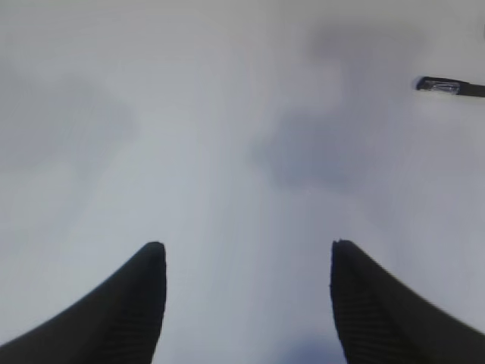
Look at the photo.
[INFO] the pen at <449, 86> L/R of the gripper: right
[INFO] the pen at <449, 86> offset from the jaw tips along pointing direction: 23.9cm
